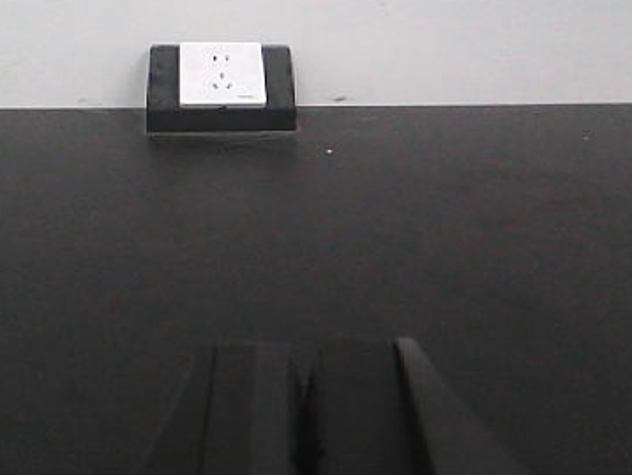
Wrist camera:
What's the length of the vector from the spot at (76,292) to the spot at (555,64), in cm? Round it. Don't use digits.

Sixty-four centimetres.

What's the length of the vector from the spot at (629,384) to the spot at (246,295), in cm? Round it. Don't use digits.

Twenty-one centimetres.

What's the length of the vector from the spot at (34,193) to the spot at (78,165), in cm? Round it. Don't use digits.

Six centimetres.

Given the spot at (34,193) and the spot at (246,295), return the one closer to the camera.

The spot at (246,295).

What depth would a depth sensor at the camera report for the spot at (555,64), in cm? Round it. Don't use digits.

Ninety-six centimetres.

